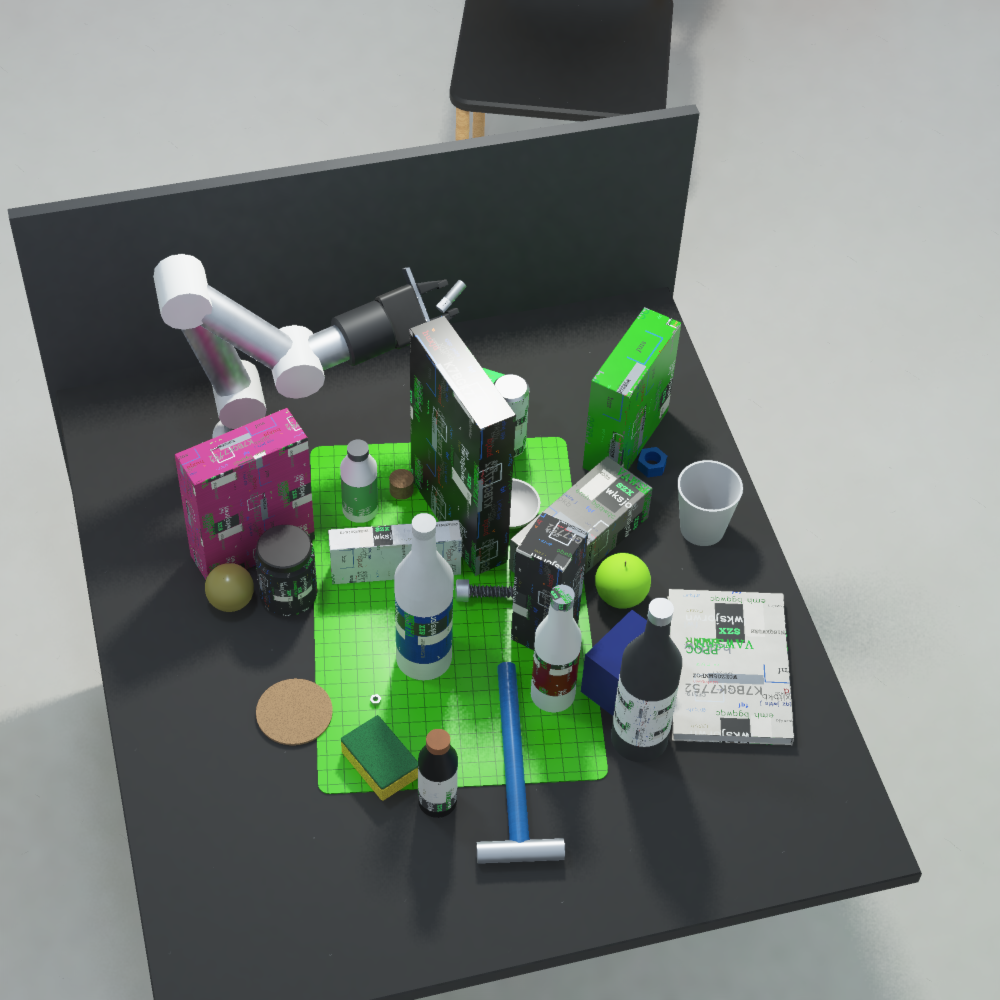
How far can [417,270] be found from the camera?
9.590 feet

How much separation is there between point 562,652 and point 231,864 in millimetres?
496

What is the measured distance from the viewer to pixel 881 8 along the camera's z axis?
487.4 centimetres

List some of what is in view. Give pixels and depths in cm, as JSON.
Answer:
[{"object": "cup", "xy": [707, 501], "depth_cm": 280.3}, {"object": "bottle", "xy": [359, 483], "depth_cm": 271.5}]

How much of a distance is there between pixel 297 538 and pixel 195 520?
13.9 cm

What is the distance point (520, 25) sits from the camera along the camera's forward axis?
4.067m

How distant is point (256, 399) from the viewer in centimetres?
273.5

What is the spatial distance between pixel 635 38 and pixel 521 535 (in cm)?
171.3

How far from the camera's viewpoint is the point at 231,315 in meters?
2.591

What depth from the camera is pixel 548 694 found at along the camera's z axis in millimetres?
2567

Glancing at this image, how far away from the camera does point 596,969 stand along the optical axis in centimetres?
326.5

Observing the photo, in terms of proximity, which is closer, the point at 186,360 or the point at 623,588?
the point at 623,588

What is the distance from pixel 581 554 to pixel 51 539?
1.579 metres

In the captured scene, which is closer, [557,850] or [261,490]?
[557,850]

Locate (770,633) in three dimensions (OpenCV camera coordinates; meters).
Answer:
(0.372, 0.183, 2.670)

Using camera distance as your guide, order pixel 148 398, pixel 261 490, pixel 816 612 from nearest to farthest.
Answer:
pixel 261 490 < pixel 148 398 < pixel 816 612

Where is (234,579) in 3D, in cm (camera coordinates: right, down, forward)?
(-36.1, 10.8, 264.2)

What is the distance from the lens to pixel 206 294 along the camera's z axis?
100.91 inches
